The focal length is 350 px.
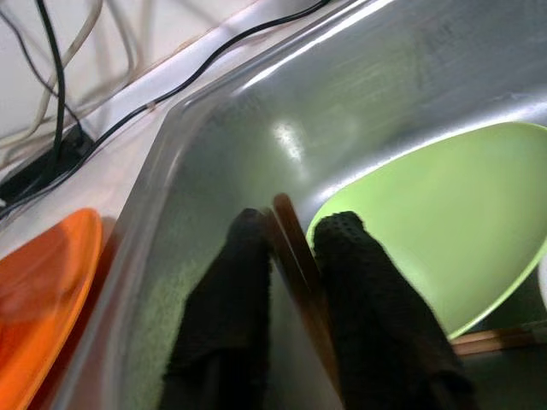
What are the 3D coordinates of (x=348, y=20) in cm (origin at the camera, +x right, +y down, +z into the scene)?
(6.5, -16.3, 30.6)

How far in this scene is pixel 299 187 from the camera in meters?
0.36

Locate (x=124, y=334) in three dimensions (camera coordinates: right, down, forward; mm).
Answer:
(-73, 64, 164)

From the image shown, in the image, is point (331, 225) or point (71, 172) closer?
point (331, 225)

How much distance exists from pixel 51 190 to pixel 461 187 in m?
0.44

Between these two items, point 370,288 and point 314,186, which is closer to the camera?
point 370,288

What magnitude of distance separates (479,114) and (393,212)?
0.494 feet

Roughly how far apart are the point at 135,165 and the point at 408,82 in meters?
0.28

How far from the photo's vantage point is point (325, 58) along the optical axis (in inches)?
12.46

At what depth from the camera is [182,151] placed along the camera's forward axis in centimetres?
30.0

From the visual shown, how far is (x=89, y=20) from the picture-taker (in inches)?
15.02

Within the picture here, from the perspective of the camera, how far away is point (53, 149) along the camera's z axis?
42.2 cm

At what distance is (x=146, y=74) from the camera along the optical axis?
0.42m

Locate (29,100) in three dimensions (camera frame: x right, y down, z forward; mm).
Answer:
(-318, -130, 434)

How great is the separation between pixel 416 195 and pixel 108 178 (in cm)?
29.9

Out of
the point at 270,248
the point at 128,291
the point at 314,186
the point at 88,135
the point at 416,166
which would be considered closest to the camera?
the point at 270,248

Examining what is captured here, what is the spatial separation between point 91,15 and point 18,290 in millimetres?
309

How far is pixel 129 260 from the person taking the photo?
204 mm

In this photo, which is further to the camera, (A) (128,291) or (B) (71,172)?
(B) (71,172)

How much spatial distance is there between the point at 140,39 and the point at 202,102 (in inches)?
5.31

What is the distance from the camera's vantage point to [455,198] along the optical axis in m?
0.27

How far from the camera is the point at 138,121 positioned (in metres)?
0.43

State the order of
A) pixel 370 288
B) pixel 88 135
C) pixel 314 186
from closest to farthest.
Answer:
pixel 370 288, pixel 314 186, pixel 88 135
